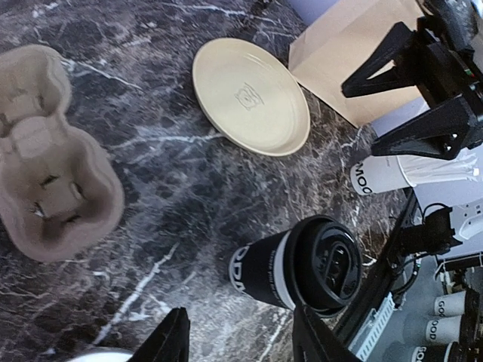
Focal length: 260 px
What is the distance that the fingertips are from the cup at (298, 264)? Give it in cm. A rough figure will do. 10
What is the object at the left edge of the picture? A moulded cup carrier
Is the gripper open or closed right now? Open
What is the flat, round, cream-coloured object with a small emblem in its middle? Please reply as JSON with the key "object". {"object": "plate or round lid"}
